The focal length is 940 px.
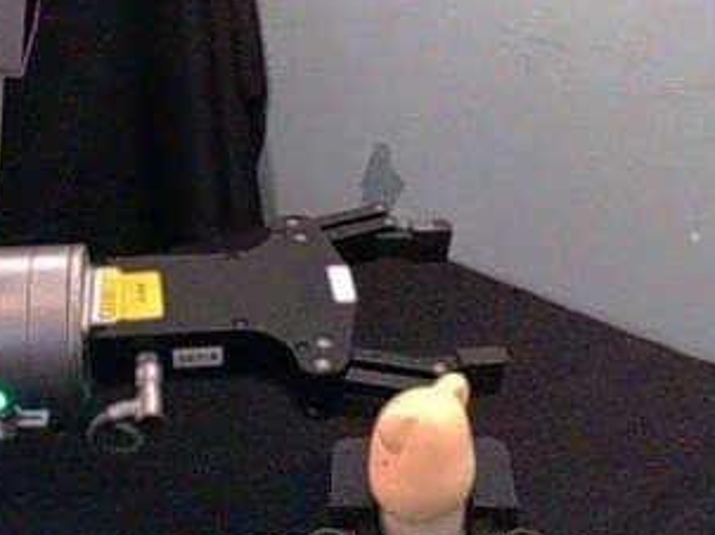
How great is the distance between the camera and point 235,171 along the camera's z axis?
99.6 centimetres

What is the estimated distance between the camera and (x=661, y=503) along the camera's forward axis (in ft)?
1.453

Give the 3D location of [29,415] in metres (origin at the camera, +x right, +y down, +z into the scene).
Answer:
(-0.120, 0.053, 0.349)

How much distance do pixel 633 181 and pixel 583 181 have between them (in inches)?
1.71

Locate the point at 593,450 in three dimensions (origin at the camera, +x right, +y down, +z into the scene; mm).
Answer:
(121, 93, 489)

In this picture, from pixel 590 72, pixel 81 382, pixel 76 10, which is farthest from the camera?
pixel 76 10

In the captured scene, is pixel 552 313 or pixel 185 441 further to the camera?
pixel 552 313

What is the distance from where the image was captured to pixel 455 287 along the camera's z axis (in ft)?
2.344

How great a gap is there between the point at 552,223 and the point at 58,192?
534 millimetres

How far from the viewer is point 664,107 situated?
0.552 metres

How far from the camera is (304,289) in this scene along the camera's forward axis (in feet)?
1.159

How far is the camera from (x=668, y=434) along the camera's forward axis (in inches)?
19.52

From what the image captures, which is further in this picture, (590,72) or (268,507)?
(590,72)

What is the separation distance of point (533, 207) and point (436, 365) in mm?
361

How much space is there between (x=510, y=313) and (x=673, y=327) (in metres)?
0.114

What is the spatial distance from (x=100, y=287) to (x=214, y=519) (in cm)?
16.3

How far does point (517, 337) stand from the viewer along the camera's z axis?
0.624 metres

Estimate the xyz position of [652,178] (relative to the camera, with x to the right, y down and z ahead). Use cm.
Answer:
(18.4, -5.6, 57.6)

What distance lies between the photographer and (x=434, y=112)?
745 mm

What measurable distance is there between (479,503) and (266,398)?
0.429 metres

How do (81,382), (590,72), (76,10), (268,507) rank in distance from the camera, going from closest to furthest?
(81,382), (268,507), (590,72), (76,10)

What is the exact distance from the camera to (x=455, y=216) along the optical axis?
29.72 inches

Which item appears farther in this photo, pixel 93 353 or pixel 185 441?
pixel 185 441
